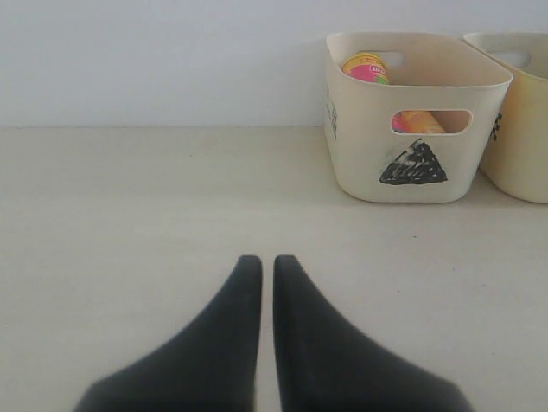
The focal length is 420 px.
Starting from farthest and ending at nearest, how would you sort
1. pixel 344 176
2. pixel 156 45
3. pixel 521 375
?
pixel 156 45 > pixel 344 176 > pixel 521 375

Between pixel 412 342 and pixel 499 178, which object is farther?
pixel 499 178

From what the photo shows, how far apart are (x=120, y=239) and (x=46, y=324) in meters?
0.111

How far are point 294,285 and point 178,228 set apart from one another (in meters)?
0.374

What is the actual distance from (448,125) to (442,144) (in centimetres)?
7.6

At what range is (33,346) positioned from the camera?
0.330 m

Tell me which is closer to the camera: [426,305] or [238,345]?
[238,345]

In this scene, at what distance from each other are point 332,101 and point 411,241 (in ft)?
0.643

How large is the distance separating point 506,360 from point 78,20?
61.9 cm

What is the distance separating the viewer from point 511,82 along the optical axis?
0.449 m

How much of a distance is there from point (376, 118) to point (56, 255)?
1.115 ft

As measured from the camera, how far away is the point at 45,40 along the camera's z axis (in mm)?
582

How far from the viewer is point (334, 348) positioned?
0.070 meters

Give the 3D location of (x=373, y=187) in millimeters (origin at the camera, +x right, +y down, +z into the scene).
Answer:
(111, -21, 474)

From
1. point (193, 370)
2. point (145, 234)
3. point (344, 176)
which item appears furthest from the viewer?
point (344, 176)

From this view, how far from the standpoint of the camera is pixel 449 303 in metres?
0.371

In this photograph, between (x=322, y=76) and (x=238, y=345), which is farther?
(x=322, y=76)

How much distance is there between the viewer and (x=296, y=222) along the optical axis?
0.465 meters

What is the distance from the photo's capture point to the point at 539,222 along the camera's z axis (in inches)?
18.49

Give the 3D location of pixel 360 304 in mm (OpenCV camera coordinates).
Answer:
(74, 83, 368)

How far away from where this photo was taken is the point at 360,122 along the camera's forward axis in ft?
1.427

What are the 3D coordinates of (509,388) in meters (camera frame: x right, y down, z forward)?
(0.164, 0.127, 0.306)

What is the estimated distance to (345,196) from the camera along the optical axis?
1.668 feet
